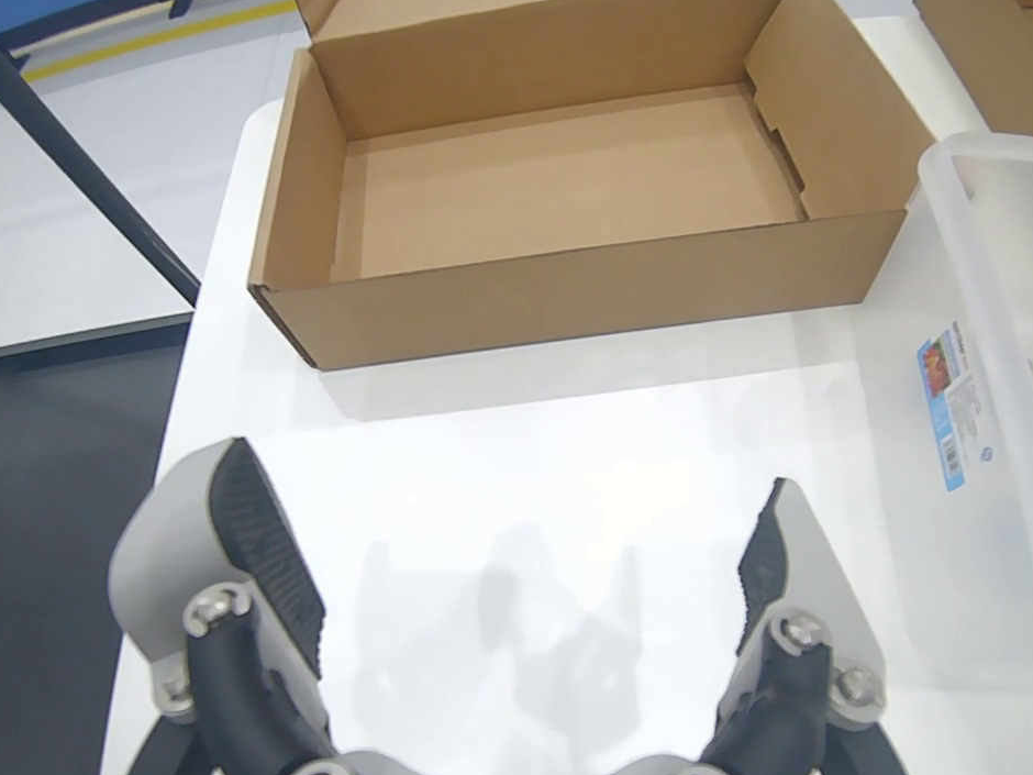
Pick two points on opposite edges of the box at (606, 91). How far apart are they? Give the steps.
Real size ≈ 31.1 cm
Opposite edges: (279, 134), (873, 57)
Size in the image = √((873 - 279)² + (134 - 57)²) = 599 px
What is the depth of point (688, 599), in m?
0.223
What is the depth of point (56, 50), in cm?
147.4
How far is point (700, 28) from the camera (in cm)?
32.4
